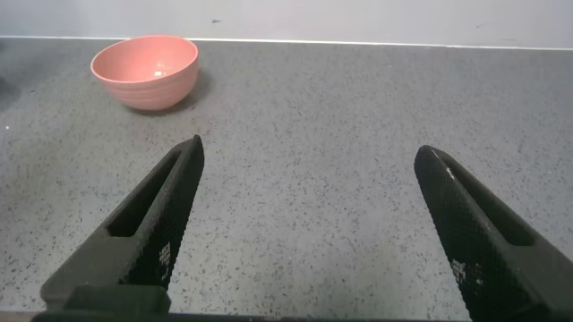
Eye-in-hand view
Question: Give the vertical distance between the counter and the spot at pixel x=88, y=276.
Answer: 20 centimeters

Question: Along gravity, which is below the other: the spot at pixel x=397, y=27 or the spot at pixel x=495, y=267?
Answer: The spot at pixel x=397, y=27

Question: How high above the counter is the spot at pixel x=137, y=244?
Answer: 19 centimeters

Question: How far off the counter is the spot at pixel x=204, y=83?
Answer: 0 centimeters

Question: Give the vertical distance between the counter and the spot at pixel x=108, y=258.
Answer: 19 centimeters

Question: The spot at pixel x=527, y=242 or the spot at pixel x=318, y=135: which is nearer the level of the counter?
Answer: The spot at pixel x=318, y=135

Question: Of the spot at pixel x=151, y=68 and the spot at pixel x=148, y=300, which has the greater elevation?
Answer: The spot at pixel x=148, y=300

